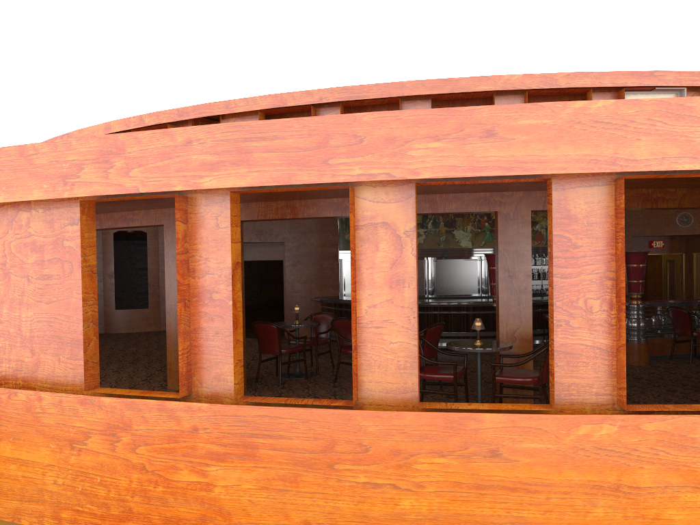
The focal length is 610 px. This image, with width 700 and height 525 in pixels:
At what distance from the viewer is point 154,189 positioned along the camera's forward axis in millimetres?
4241

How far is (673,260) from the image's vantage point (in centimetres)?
1670

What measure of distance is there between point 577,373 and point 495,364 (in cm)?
179

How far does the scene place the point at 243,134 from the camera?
4033mm

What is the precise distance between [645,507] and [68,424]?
401 centimetres

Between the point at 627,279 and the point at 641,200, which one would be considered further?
the point at 627,279

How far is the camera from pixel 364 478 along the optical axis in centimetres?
389

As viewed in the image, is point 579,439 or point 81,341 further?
point 81,341

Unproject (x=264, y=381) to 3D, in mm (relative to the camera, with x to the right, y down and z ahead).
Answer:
(-1126, 1446, 7956)

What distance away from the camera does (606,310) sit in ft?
12.7

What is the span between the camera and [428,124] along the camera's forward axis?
3.77m

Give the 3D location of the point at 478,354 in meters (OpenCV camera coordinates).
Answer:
(1.26, 0.82, 5.95)

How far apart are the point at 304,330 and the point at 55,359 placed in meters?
10.7

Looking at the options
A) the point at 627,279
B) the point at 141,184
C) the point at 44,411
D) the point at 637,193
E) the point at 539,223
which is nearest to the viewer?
the point at 141,184

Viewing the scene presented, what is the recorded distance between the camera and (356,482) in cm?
391

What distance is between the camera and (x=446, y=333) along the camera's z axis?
13.1 metres

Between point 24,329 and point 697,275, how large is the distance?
1621cm

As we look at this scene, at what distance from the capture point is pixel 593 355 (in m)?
3.88

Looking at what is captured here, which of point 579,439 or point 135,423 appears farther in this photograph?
point 135,423

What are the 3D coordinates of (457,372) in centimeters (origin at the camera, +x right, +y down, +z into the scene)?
(105, 100, 592)

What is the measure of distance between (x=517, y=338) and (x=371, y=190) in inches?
120

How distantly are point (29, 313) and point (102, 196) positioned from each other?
1.22m

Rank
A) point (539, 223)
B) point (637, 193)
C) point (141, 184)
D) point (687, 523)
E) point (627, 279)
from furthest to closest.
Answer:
point (539, 223) → point (627, 279) → point (637, 193) → point (141, 184) → point (687, 523)
